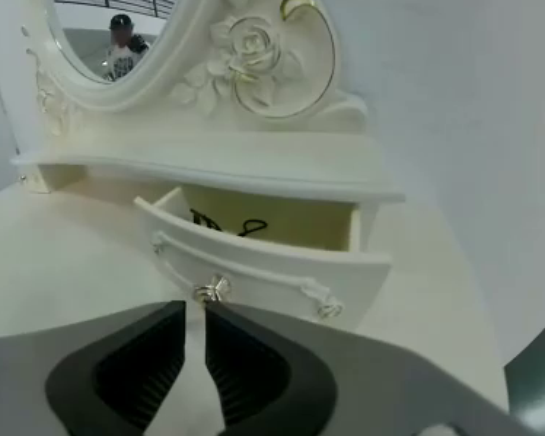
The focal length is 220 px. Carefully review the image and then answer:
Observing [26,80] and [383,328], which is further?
[26,80]

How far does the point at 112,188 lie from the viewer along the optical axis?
32.3 centimetres

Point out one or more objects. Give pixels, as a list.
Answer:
- drawer [261, 257]
- small metal knob [209, 292]

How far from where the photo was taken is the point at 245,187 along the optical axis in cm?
14.3

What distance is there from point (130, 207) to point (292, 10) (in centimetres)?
33.0

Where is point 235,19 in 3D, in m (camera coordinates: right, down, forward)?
(-0.024, -0.212, 0.182)

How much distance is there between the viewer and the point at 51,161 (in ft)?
0.745

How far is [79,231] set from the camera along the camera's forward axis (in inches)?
8.92

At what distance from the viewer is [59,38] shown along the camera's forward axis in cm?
21.3

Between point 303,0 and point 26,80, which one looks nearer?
point 303,0

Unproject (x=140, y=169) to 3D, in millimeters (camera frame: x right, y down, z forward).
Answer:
(-117, -43, 170)

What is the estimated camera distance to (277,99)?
0.227 metres

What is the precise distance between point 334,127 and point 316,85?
1.89 inches

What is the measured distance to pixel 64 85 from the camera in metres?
0.245

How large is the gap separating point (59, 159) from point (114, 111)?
0.404ft

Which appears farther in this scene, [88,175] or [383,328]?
[88,175]

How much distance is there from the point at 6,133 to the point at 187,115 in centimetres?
96.5

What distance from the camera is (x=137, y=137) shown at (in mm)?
286
